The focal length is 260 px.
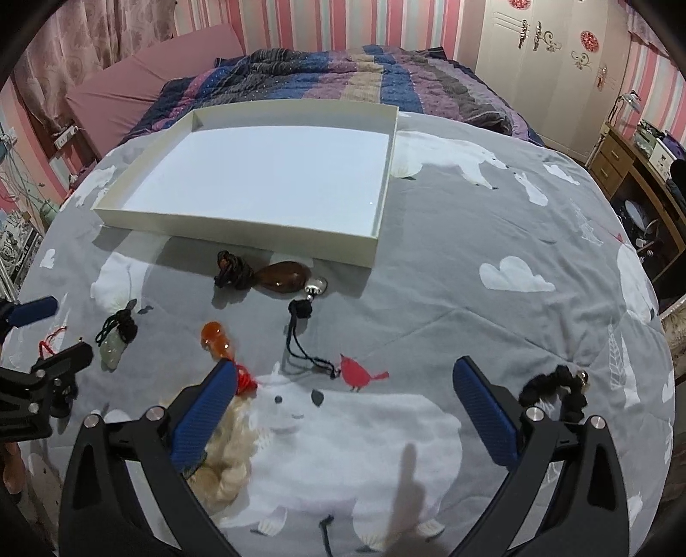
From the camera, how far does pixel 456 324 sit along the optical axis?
0.171 m

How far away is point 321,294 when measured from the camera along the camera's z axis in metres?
0.183

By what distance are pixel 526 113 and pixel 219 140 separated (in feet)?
8.404

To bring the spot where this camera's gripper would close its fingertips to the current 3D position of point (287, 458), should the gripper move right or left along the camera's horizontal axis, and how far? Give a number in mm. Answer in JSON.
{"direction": "left", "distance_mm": 33}

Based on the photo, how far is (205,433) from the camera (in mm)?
73

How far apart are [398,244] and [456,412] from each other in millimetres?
132

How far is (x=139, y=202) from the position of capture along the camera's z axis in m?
0.247

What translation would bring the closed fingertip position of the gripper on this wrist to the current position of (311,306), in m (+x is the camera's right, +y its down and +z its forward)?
(-0.023, -0.020, 0.045)

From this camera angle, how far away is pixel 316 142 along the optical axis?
0.287 metres

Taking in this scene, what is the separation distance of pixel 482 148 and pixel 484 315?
0.254 metres

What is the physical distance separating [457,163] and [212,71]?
1.695 m

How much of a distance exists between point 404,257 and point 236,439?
174mm

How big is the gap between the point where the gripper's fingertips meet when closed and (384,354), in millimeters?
41

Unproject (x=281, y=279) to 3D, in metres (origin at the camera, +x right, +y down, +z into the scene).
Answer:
(-0.043, -0.001, 0.182)

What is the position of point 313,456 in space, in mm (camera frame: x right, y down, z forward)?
(-17, 101, 128)

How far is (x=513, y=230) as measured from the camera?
217 mm

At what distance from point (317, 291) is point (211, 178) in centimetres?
19.7

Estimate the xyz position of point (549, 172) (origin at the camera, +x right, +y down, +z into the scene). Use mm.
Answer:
(304, -161, 277)

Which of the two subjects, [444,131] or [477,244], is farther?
[444,131]

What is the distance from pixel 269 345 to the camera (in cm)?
16.4

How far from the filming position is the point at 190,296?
181 mm

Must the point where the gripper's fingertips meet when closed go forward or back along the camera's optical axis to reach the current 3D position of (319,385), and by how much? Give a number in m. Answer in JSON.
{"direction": "forward", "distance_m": 0.022}

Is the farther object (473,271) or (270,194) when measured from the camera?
(270,194)

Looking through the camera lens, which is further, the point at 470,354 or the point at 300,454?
the point at 470,354

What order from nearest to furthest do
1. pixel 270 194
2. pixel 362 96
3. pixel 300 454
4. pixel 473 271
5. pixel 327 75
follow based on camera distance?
pixel 300 454 → pixel 473 271 → pixel 270 194 → pixel 362 96 → pixel 327 75

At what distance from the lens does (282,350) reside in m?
0.162

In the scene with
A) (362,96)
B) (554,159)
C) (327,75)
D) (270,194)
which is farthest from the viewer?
(327,75)
